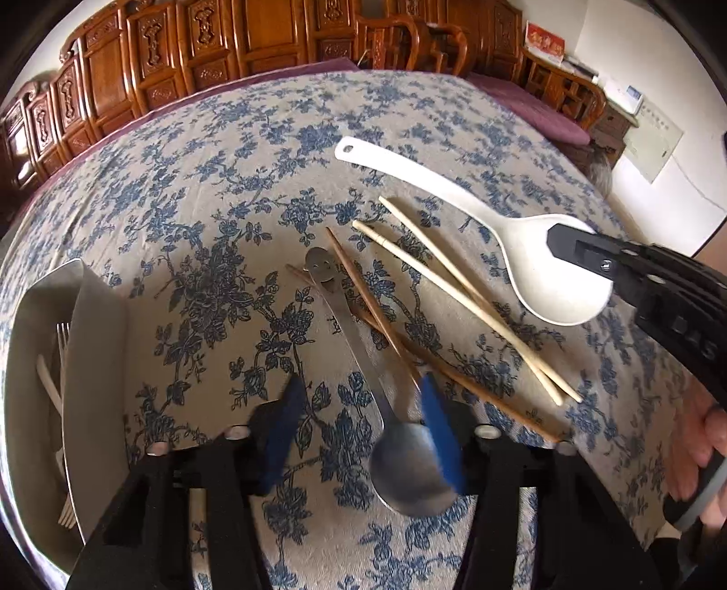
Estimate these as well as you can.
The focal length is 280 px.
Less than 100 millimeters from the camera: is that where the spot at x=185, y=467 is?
yes
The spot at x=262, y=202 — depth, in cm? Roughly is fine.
about 20 centimeters
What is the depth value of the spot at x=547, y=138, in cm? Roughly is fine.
about 61 centimeters
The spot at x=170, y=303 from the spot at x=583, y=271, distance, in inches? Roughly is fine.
about 10 inches
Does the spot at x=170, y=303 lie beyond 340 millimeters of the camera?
no
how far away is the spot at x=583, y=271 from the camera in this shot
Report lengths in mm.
about 108 millimeters
